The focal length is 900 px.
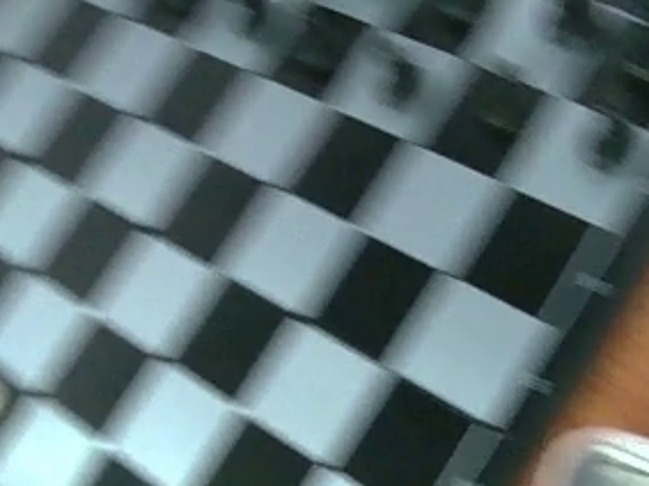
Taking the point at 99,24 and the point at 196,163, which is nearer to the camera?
the point at 196,163

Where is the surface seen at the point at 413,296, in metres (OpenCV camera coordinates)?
(0.025, 0.016, 0.259)

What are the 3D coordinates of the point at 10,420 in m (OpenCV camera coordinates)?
(-0.100, 0.057, 0.279)

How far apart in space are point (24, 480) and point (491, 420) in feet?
0.470

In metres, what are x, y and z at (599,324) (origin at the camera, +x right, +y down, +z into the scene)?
(0.074, 0.022, 0.242)

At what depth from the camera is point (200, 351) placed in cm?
27.0

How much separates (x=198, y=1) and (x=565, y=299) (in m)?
0.169

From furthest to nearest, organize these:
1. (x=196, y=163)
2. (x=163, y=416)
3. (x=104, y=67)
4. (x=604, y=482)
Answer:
(x=104, y=67) → (x=196, y=163) → (x=163, y=416) → (x=604, y=482)

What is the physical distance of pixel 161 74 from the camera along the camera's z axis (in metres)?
0.318

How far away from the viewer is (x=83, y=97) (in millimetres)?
324

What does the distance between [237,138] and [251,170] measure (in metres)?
0.014

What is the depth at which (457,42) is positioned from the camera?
0.289m

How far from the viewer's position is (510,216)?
0.857 ft

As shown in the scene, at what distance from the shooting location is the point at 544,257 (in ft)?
0.831

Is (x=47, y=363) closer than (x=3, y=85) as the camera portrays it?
Yes

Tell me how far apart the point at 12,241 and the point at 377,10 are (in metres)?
0.146

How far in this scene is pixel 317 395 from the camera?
0.837 ft

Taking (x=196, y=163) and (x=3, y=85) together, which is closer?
(x=196, y=163)

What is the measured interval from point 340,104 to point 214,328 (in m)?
0.082

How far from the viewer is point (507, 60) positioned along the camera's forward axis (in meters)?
0.281

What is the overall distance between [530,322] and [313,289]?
0.064 meters

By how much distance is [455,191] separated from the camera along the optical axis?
0.882ft

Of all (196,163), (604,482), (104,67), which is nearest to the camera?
(604,482)
